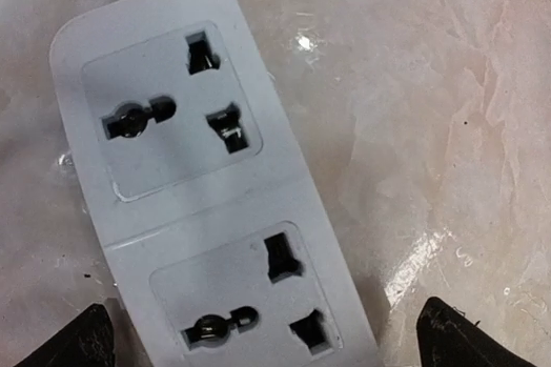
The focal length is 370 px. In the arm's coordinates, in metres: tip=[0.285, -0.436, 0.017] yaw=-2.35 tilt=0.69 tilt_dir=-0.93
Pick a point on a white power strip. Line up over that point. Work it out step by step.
White power strip: at (220, 245)
Going straight down, the gripper lands at: (264, 325)
Error right in the picture: about -0.011 m
Error up in the picture: about 0.024 m
Picture right, in the arm's axes = (cos(yaw), sin(yaw)) = (cos(-2.35), sin(-2.35)) = (-0.703, -0.711)
Picture up, in the arm's axes = (-sin(yaw), cos(yaw)) = (0.711, -0.703)
Move = error right * picture right + error up * picture up = -0.011 * (-0.703, -0.711) + 0.024 * (0.711, -0.703) = (0.025, -0.009) m
Target = tip + move = (0.285, -0.436) + (0.025, -0.009) = (0.310, -0.445) m
Distance to move = sqrt(0.025^2 + (-0.009)^2) = 0.027 m
Lined up already (within 0.02 m)? 0.027 >= 0.02, so no
